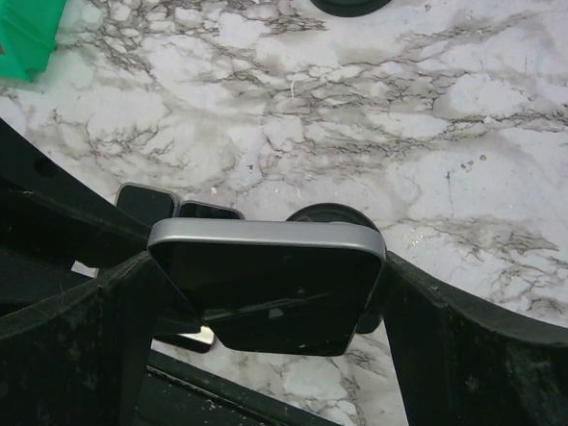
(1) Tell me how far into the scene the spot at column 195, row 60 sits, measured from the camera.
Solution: 42.8 centimeters or so.
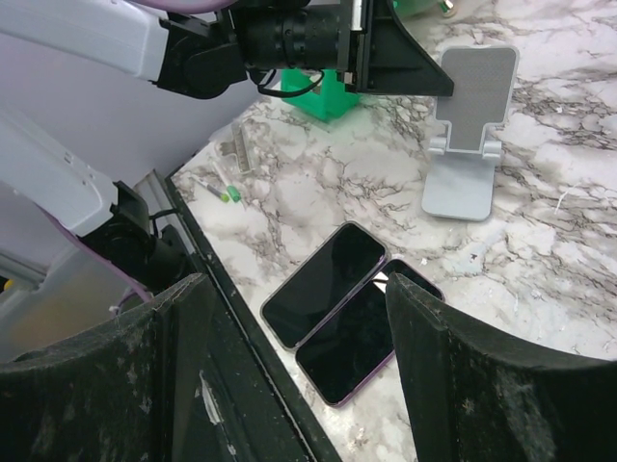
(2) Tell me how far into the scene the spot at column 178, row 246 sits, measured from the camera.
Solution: 56.5 centimeters or so.
